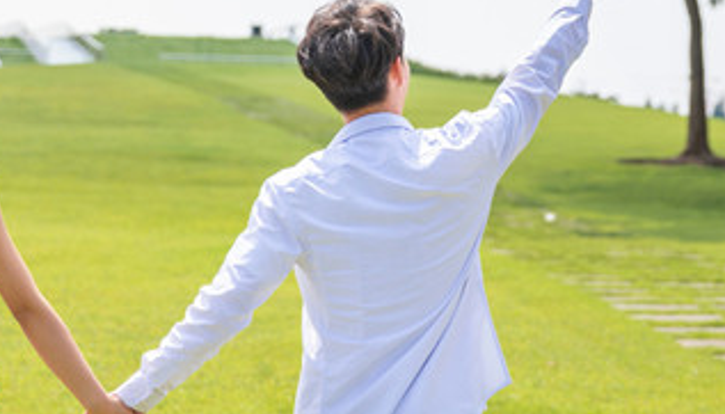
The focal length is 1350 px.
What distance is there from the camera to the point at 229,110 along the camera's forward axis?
34.9 metres

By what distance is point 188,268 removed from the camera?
45.0 ft

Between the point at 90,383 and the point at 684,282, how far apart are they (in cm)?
1154

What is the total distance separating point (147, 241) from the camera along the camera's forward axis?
1583 centimetres

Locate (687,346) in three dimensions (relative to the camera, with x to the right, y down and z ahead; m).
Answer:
(2.45, 1.05, 10.25)

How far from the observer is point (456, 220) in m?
3.00

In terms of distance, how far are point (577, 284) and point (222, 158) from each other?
46.5 feet

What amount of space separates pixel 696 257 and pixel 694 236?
2.49 m

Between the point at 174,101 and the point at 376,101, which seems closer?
the point at 376,101

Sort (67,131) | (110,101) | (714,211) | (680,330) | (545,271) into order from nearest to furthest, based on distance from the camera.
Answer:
(680,330) → (545,271) → (714,211) → (67,131) → (110,101)

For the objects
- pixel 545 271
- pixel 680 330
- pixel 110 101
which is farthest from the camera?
pixel 110 101

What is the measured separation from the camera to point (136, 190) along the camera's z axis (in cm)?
2180

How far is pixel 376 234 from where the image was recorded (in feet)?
9.59

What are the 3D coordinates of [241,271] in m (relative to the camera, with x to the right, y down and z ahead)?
(-0.26, 0.14, 2.95)

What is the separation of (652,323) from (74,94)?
27.1 metres

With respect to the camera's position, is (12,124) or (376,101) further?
(12,124)

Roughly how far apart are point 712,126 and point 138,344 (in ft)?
99.5

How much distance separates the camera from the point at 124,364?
29.8 feet

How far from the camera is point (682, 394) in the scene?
843 centimetres

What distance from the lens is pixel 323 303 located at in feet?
9.75

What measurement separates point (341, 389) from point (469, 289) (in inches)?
15.5

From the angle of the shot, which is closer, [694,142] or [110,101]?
[694,142]

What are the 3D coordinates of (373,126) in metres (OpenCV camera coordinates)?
(0.03, -0.18, 2.99)
